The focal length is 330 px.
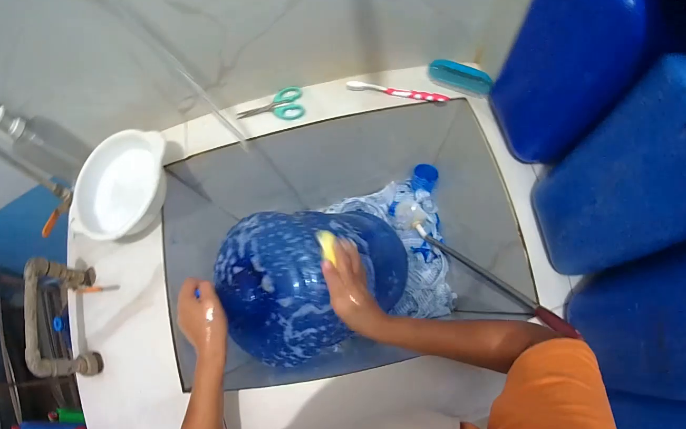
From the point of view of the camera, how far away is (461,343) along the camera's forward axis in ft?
1.09

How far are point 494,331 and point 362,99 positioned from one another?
0.43 metres

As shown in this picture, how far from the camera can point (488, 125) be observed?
54.2 cm

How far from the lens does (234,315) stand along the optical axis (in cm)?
47.6

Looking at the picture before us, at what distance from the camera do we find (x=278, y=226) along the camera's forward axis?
1.535 feet

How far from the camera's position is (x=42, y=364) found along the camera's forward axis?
0.29 m

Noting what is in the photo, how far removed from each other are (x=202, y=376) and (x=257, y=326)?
125 mm

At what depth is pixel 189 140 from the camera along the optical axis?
1.806 feet

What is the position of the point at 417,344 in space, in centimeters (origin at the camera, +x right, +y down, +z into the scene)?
(9.0, 15.0, 35.3)

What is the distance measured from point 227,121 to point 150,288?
33.3 centimetres

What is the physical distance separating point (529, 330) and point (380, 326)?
184 mm

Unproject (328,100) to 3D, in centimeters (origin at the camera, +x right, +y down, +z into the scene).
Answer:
(-2.3, -20.4, 56.1)

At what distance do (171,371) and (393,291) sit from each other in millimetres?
443

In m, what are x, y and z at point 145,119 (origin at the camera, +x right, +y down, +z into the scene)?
(-0.355, -0.181, 0.495)

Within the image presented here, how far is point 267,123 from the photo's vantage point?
551 millimetres

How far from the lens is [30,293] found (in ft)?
1.02

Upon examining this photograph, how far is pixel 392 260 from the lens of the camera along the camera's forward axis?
0.64 meters
